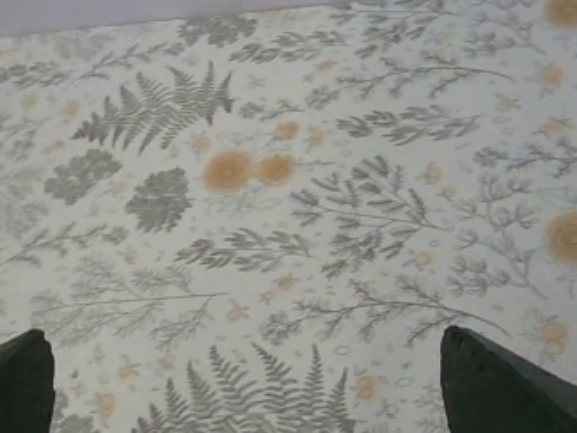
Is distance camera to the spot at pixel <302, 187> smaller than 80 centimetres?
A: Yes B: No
A: Yes
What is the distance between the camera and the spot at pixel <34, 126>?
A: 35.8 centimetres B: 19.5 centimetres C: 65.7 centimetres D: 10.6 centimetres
C: 65.7 centimetres
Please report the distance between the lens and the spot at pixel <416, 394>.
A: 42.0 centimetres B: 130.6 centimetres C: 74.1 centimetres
A: 42.0 centimetres
